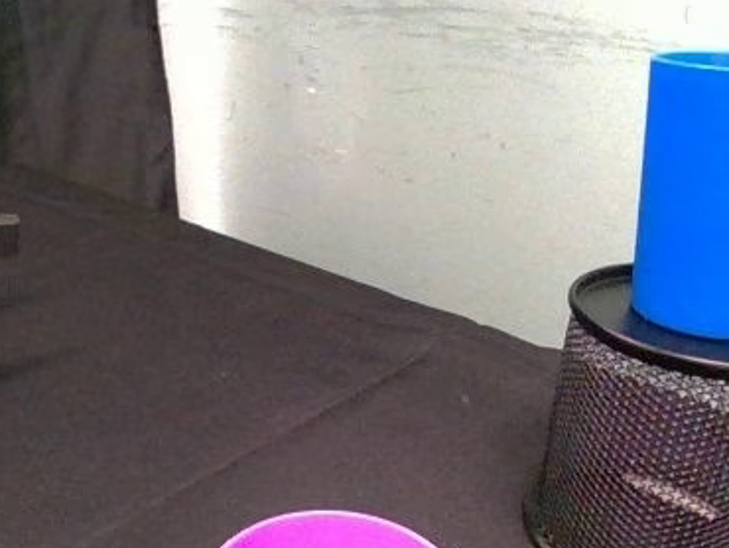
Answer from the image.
<question>how far is it the point at 546,302 to the point at 93,462
Give it in mm. Don't use digits.</question>
<answer>Five hundred sixty-eight millimetres</answer>
<question>What's the camera depth reading for the point at 550,107? Give it in mm. Don't use digits.</question>
<answer>Seven hundred fifty millimetres</answer>
<question>Which object, the point at 487,166 or the point at 46,403, has more distance to the camera?</question>
<answer>The point at 487,166</answer>
<question>Camera-to-point at 546,302 range? Give it in mm. Don't use digits.</question>
<answer>Eight hundred five millimetres</answer>
